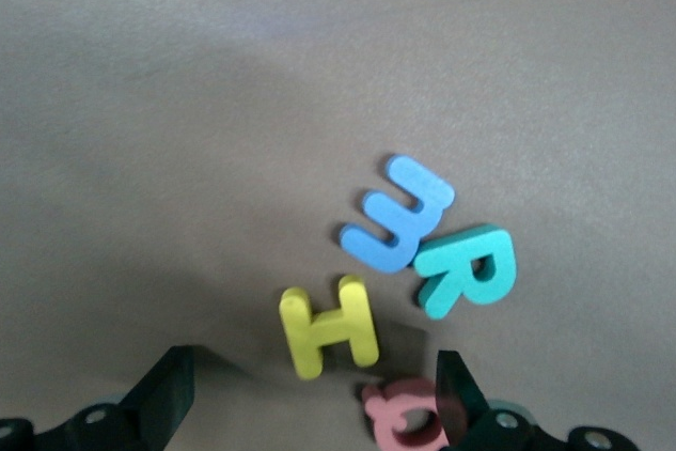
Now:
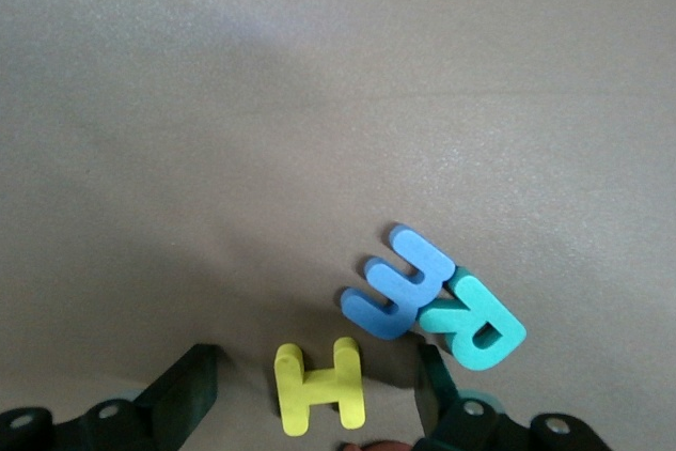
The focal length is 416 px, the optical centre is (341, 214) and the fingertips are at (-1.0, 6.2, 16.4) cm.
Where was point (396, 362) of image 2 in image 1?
[403, 294]
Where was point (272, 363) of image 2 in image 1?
[278, 309]
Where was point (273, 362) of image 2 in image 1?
[279, 307]
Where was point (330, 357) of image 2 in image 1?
[336, 295]
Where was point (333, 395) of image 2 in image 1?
[342, 333]
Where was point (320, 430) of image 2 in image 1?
[336, 372]
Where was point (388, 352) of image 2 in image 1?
[392, 284]
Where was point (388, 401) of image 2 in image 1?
[400, 334]
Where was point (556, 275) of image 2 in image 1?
[558, 187]
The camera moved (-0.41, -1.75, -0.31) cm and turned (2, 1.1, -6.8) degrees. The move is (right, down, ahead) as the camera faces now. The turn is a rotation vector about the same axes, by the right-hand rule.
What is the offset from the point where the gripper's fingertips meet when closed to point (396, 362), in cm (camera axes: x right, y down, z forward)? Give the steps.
Same point in image 1: (403, 294)
Lens distortion: small
Without the rotation = (403, 294) rotated by (-2, -1.1, 6.8) degrees = (385, 315)
Shift in y = 315 - 362 = -47 px
Pixels from centre = 315 - 214 = 101 px
Depth = (focal length * move down - pixels from centre * move ahead) / shift = (416 * (-1.75) - 101 * (-0.31)) / (-47) = (-728 - (-31.31)) / (-47) = -696.69 / (-47) = 14.8 cm
Right of the camera = (x - centre x) * depth / focal length = (396 - 341) * 14.8 / 416 = 2.0 cm
Down from the camera = (y - centre y) * depth / focal length = (362 - 214) * 14.8 / 416 = 5.3 cm
Offset = (right, down, depth) - fingertips = (2.0, 5.3, 14.8) - (-1.0, 6.2, 16.4) = (3.0, -0.9, -1.6) cm
Would the fingertips close on that exact spot? maybe
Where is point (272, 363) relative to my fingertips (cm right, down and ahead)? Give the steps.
Same point in image 1: (278, 309)
Lens distortion: small
Without the rotation = (278, 309) rotated by (-2, -1.1, 6.8) degrees = (257, 316)
Shift in y = 316 - 363 = -47 px
Pixels from centre = 316 - 214 = 102 px
Depth = (focal length * move down - pixels from centre * move ahead) / shift = (416 * (-1.75) - 102 * (-0.31)) / (-47) = (-728 - (-31.62)) / (-47) = -696.38 / (-47) = 14.8 cm
Right of the camera = (x - centre x) * depth / focal length = (272 - 341) * 14.8 / 416 = -2.5 cm
Down from the camera = (y - centre y) * depth / focal length = (363 - 214) * 14.8 / 416 = 5.3 cm
Offset = (right, down, depth) - fingertips = (-2.5, 5.3, 14.8) - (-1.0, 6.2, 16.4) = (-1.5, -0.9, -1.6) cm
Would the fingertips close on that exact spot? maybe
